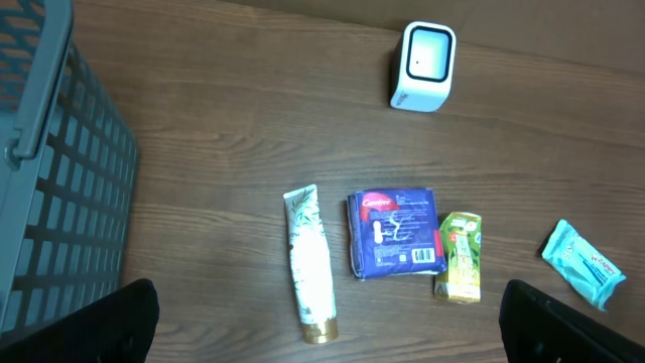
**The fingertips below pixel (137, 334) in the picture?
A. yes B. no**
B

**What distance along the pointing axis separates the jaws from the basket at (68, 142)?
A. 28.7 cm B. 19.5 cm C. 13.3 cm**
B

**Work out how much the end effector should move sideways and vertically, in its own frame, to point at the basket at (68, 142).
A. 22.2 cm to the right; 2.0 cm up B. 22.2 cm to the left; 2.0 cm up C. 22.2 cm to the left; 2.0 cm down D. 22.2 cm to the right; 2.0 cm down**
C

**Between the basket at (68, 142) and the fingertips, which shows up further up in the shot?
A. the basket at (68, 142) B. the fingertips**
A

